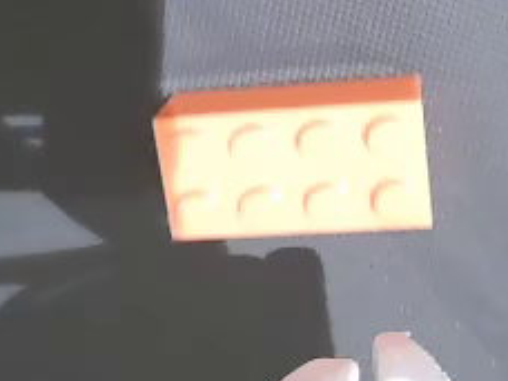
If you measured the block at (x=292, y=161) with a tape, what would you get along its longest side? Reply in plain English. About 0.03m, I think.
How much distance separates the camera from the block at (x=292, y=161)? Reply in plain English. Roughly 0.08m.
